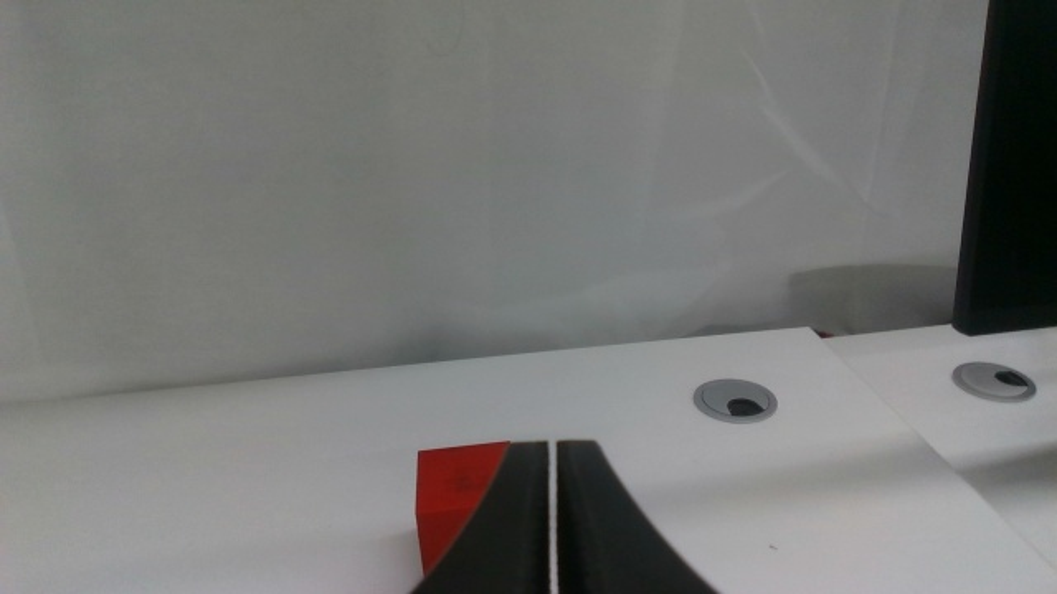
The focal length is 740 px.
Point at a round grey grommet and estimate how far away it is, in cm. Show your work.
Location: (735, 401)
Endpoints: (694, 401), (775, 401)
Size in pixels = 775 − 694 = 81 px
Actual size ≈ 5.6 cm
Distance from the camera = focal length × actual size / size in pixels = 740 × 5.6 / 81 = 51.2 cm
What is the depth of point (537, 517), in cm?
9.1
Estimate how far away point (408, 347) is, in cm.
60.7
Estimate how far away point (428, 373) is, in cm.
57.8
